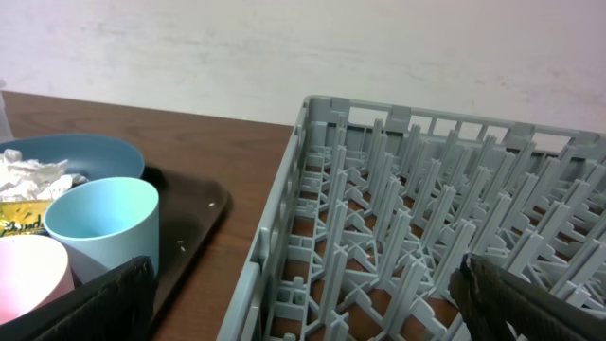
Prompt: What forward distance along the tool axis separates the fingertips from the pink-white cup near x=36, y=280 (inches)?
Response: 3.2

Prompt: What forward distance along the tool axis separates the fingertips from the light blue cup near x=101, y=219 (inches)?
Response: 5.8

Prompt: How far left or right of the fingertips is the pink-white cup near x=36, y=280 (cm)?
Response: left 17.7

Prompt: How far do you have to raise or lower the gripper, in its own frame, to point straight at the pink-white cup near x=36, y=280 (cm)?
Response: down 8.2

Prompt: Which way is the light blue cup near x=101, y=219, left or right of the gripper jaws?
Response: left

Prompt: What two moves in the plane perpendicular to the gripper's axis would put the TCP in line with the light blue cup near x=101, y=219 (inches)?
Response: left 6.8 and down 3.1

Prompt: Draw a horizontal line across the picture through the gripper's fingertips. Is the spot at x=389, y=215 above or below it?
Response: above

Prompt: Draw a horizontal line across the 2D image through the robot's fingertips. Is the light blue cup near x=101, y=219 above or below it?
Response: above

